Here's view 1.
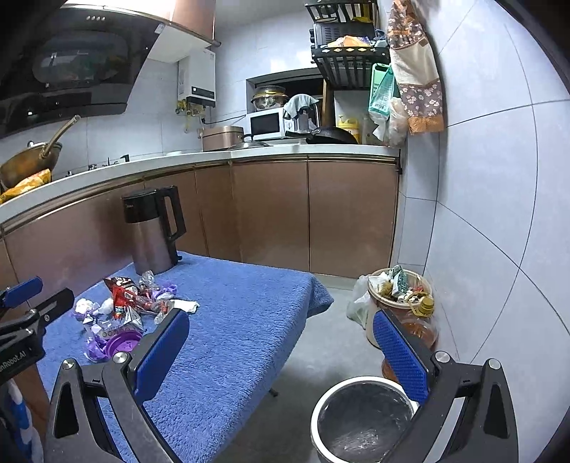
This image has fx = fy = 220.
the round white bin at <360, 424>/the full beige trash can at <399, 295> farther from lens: the full beige trash can
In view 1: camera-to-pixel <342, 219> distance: 42.6in
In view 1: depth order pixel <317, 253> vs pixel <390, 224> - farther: pixel <317, 253>
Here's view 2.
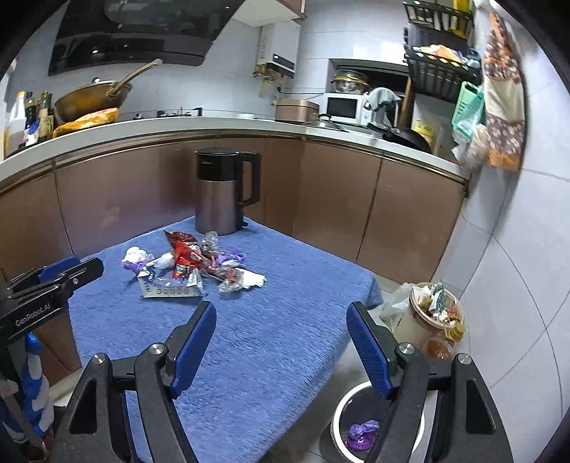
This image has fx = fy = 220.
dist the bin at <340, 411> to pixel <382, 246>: 35.8in
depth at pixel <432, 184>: 32.6in
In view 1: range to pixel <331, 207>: 42.6in
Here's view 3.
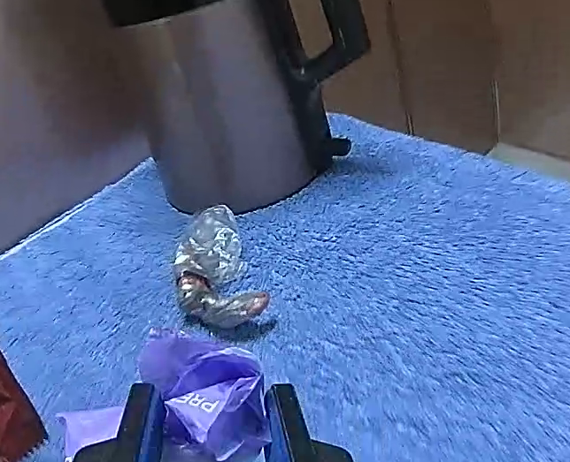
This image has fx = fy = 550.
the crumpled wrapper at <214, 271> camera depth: 13.6in
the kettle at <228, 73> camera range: 14.6in
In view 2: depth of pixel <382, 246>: 43.3in
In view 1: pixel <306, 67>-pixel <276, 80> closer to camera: pixel <306, 67>
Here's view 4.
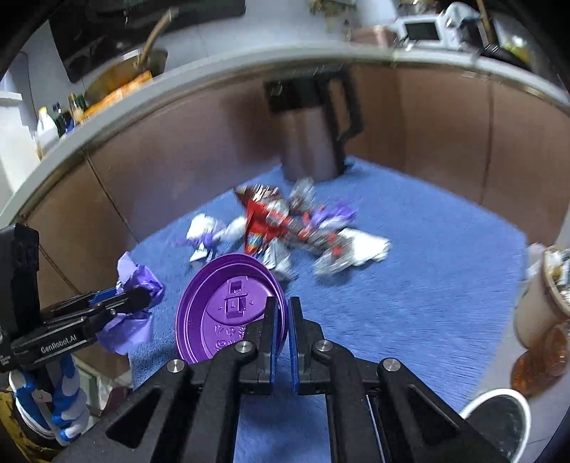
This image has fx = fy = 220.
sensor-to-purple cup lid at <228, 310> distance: 5.8in
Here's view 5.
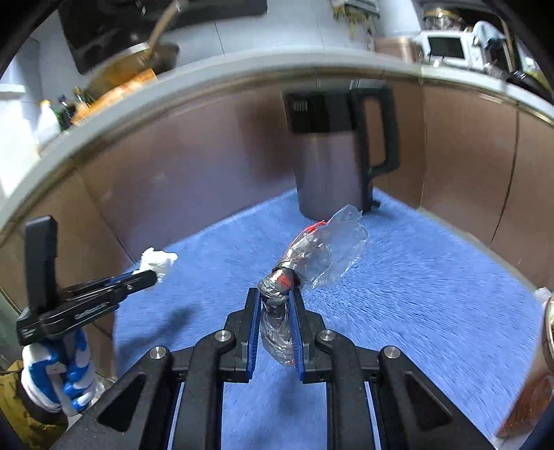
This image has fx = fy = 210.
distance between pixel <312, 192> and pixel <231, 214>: 8.1in
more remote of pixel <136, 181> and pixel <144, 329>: pixel <136, 181>
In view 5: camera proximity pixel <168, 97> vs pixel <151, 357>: pixel <151, 357>
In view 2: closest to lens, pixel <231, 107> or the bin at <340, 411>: the bin at <340, 411>
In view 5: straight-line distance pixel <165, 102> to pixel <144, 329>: 15.7in
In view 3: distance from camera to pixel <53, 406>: 11.7in
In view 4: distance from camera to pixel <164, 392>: 2.0in
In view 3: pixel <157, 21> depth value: 13.7in
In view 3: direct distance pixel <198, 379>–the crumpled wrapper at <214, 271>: 9.1in
